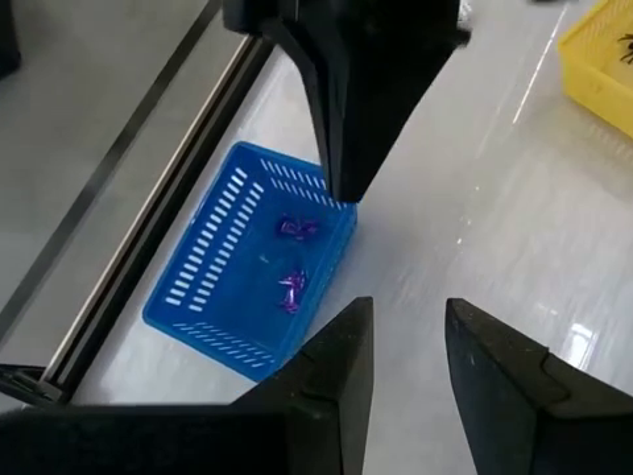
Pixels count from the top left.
[request] If the blue basket near column 216, row 296 were nudged toward the picture's centre line, which way would it travel, right or left?
[reply] Right
[request] Swinging the camera left or right would put the blue basket near column 216, row 296 farther from the centre of view. Which is it?
[reply] Right
